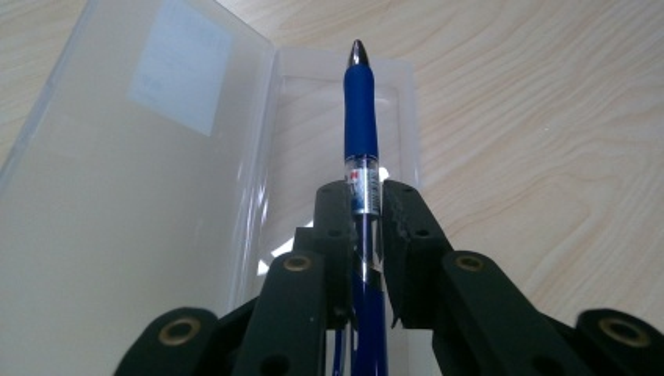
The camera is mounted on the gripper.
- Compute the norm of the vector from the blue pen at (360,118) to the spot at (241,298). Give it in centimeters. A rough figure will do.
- 9 cm.
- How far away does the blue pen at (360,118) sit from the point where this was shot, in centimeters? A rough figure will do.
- 11 cm.
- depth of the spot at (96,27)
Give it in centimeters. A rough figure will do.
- 11 cm.
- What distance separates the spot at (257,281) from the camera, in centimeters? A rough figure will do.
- 14 cm.
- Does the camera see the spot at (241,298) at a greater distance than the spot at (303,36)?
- No.
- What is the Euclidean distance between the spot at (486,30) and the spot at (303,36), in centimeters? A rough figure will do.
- 13 cm.
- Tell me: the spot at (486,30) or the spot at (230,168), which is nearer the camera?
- The spot at (230,168).
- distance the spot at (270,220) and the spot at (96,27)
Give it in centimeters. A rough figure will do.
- 10 cm.
